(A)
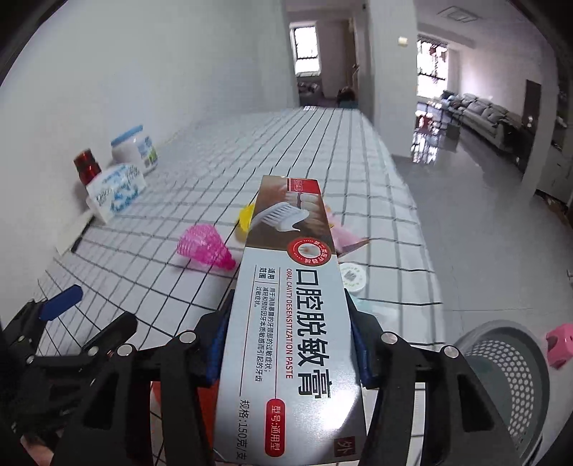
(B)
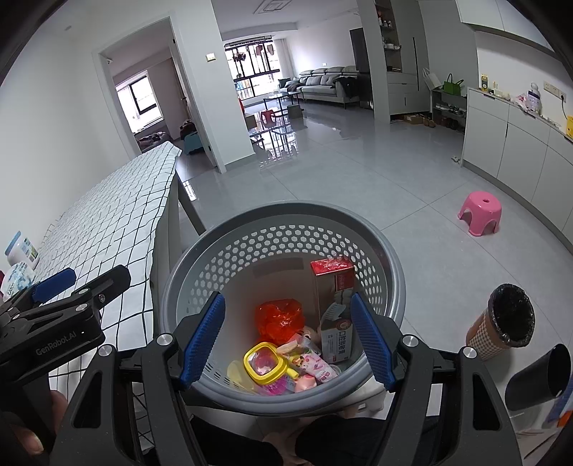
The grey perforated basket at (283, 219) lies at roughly 0.318m from the camera.
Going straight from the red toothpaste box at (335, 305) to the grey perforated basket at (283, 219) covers 0.143m.
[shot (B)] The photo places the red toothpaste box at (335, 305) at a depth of 0.295m.
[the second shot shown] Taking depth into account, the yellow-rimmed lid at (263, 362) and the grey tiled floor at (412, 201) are 1.472m apart.
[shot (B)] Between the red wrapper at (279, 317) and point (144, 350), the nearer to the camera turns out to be point (144, 350).
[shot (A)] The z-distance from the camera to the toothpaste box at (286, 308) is 0.091m.
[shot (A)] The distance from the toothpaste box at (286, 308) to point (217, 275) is 0.196m.
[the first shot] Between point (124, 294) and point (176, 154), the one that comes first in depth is point (124, 294).
